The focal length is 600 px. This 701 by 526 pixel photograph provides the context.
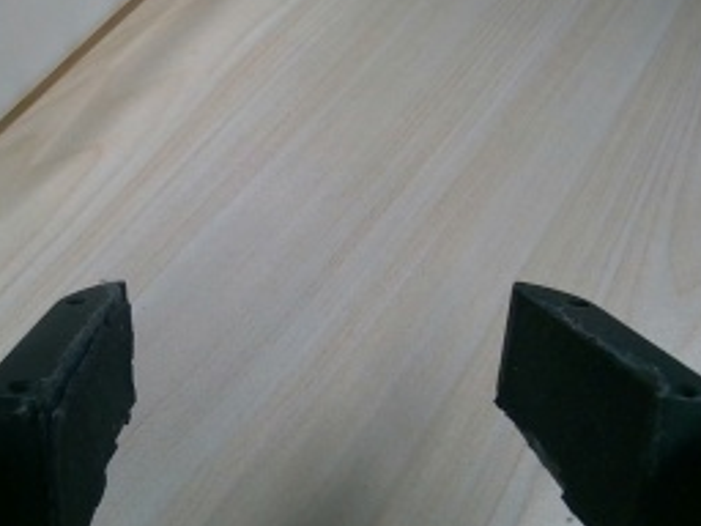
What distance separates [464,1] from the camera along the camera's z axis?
0.24 m

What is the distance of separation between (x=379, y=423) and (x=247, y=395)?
3.3 centimetres

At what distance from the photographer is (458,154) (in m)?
0.20

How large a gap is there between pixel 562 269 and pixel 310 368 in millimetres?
77

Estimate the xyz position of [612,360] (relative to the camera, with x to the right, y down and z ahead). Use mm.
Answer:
(33, 13, 81)

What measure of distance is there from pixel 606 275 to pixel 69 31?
0.602ft

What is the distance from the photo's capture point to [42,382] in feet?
0.21

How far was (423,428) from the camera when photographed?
148 millimetres

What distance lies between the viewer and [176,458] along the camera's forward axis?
137 mm

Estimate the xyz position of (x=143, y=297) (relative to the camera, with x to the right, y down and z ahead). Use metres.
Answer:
(-0.057, 0.009, 0.159)

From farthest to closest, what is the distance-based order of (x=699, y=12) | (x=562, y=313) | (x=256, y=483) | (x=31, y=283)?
(x=699, y=12)
(x=31, y=283)
(x=256, y=483)
(x=562, y=313)

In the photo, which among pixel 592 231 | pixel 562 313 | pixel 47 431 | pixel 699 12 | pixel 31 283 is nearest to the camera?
pixel 47 431

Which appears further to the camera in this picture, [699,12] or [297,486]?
[699,12]

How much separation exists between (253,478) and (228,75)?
137mm

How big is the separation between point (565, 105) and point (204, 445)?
0.16 metres

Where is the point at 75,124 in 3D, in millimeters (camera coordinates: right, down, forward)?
(-92, -46, 189)

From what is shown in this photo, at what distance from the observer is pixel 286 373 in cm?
15.1

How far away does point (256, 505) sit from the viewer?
134mm

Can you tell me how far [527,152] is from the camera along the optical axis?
19.9cm

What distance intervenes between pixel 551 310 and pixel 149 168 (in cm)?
13.4

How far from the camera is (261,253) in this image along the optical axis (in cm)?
17.0

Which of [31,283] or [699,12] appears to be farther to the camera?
[699,12]
